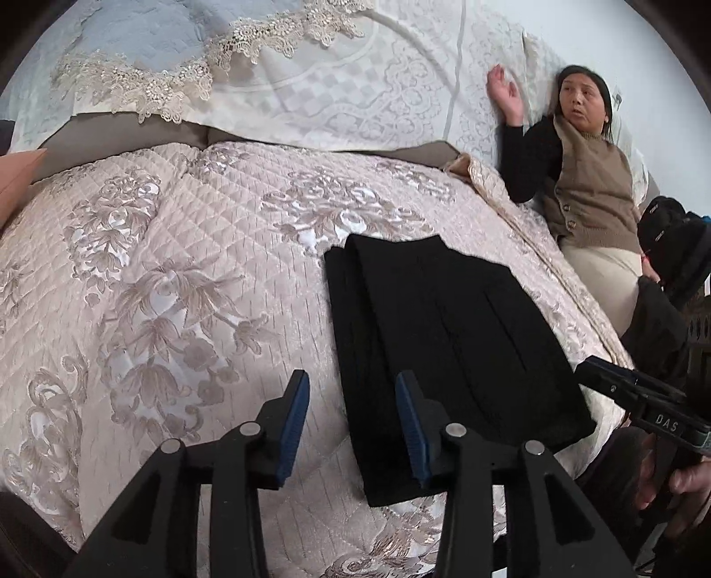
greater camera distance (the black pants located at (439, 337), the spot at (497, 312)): spot at (497, 312)
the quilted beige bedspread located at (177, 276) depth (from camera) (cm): 20
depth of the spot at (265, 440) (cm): 7
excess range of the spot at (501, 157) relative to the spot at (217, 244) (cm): 28
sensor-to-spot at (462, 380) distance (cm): 16
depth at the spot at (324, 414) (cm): 15
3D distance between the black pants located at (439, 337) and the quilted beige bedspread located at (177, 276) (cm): 21
